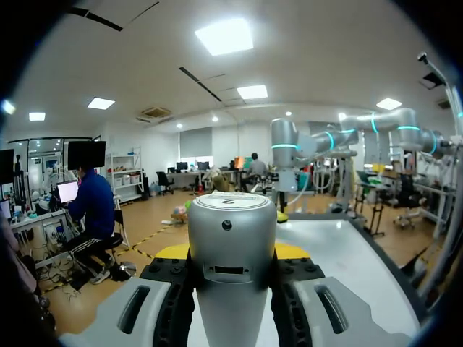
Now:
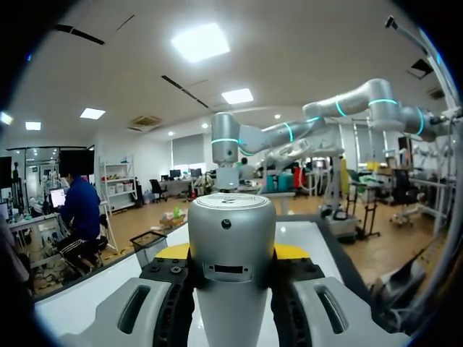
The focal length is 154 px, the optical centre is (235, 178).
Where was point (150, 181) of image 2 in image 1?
[157, 173]
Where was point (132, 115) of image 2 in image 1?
[142, 106]
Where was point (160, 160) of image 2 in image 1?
[167, 152]
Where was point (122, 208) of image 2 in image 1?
[128, 200]
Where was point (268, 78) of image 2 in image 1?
[286, 77]
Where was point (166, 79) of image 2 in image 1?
[183, 71]
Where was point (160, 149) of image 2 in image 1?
[168, 141]
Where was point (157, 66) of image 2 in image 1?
[175, 58]
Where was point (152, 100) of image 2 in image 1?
[165, 91]
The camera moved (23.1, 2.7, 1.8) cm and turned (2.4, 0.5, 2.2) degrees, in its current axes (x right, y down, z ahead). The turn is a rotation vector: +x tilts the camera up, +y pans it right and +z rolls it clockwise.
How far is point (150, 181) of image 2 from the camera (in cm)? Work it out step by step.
In image 1: (157, 173)
Lens distortion: too large to triangulate
Depth by eye ≈ 492.2 cm
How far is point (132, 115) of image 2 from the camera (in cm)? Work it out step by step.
In image 1: (142, 106)
Lens distortion: too large to triangulate
Depth by eye ≈ 306.4 cm
